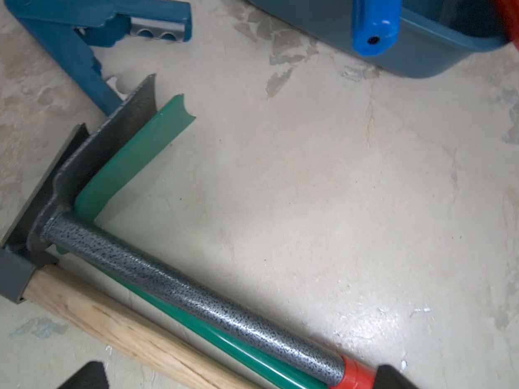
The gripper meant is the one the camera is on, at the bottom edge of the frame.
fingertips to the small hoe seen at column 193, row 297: 10 cm
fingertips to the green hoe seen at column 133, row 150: 15 cm
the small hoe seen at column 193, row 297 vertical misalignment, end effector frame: down: 4 cm
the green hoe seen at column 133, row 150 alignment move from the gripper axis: left: 8 cm, up: 4 cm
